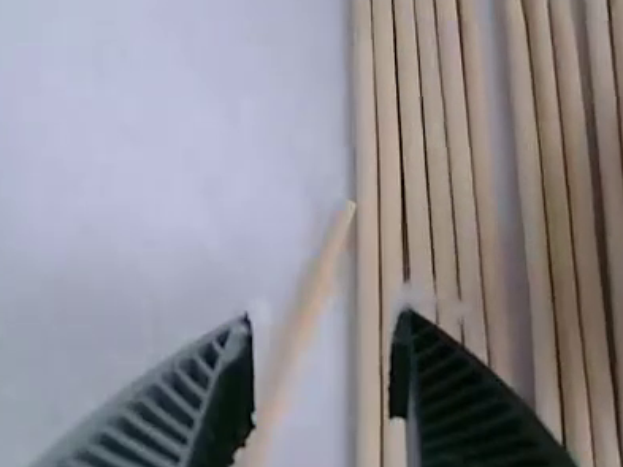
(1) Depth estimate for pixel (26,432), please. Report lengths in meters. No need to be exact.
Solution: Around 0.20 m.
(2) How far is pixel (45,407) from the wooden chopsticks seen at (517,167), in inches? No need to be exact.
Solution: Around 6 in.
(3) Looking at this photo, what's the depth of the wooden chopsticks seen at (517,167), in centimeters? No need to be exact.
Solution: Around 19 cm.
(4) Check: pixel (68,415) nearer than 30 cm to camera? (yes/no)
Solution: Yes.
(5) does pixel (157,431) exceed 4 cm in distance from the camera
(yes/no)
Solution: Yes.
